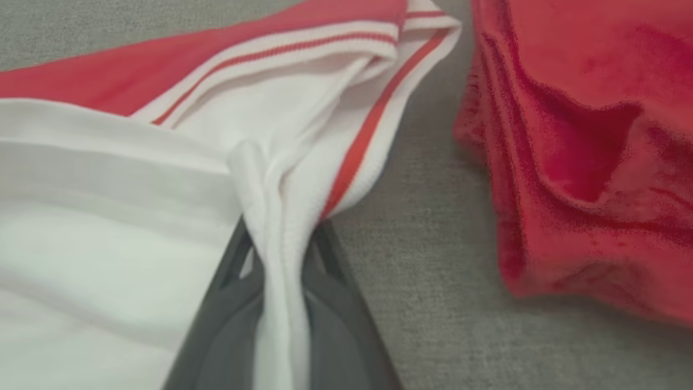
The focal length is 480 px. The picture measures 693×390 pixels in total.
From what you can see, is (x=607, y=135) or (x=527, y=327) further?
(x=527, y=327)

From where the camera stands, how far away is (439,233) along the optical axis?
14.5cm

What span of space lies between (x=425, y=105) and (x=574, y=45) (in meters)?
0.07

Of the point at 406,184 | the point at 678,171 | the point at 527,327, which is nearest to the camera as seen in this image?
the point at 678,171

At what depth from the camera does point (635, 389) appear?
0.393 feet

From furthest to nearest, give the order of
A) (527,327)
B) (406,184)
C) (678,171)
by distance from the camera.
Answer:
(406,184) → (527,327) → (678,171)

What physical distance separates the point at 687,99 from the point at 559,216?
0.122 ft

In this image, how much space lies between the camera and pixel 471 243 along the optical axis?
14.3 centimetres

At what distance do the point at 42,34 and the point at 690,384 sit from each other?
0.902ft

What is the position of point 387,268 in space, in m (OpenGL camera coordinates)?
(0.011, -0.020, -0.138)

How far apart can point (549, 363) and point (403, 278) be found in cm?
3.9

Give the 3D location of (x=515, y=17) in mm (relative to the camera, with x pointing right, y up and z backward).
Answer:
(39, 41, -114)

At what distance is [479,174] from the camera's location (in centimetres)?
15.8

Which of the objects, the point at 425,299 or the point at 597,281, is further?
the point at 425,299

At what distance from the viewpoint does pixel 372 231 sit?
14.5cm

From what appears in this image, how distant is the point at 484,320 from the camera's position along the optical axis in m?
0.13

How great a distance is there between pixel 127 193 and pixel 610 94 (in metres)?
0.11

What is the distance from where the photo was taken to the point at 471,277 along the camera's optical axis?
5.40 inches

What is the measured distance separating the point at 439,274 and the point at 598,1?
78 mm

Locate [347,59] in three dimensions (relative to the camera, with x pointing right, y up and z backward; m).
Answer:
(0.000, 0.031, -0.107)

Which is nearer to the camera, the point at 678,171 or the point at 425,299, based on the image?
the point at 678,171

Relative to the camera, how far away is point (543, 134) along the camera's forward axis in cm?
10.3

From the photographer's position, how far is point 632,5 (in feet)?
0.39
